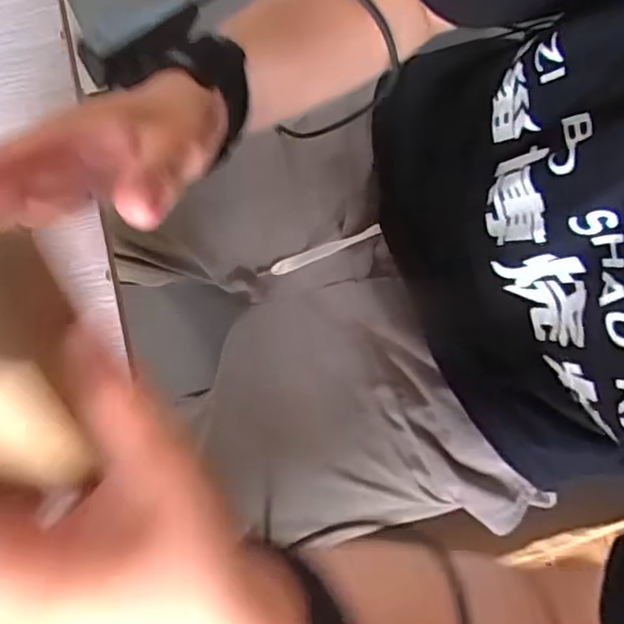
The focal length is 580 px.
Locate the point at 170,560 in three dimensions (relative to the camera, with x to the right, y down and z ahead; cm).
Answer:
(-4.8, 7.9, 20.0)

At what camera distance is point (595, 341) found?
0.340 meters

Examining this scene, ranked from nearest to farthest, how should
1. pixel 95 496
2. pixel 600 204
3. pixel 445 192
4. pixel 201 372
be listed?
pixel 95 496, pixel 600 204, pixel 445 192, pixel 201 372

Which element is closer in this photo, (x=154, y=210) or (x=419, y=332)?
(x=154, y=210)

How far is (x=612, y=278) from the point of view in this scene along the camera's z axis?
31.7 centimetres

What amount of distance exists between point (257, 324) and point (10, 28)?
1.119 ft

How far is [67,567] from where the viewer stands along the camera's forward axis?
17.8 centimetres

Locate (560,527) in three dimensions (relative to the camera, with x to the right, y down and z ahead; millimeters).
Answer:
(223, 193, 647)

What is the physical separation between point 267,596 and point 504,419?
331mm

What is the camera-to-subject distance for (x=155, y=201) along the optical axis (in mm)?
210

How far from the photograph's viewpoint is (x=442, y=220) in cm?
52.5

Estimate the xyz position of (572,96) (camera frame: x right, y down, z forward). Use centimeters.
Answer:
(12.5, -10.7, 29.6)

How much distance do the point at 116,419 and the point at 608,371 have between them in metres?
0.254

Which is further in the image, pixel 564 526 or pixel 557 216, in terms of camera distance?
pixel 564 526

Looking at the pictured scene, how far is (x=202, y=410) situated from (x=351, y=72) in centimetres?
33.6

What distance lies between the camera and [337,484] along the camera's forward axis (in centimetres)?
52.3

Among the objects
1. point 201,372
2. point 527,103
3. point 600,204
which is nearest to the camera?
point 600,204

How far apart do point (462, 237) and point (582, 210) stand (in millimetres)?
217

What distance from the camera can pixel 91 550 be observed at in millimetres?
184

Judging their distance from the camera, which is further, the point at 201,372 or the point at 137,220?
the point at 201,372

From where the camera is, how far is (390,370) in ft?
1.761

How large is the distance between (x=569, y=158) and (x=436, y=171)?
218mm

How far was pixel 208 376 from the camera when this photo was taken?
31.74 inches
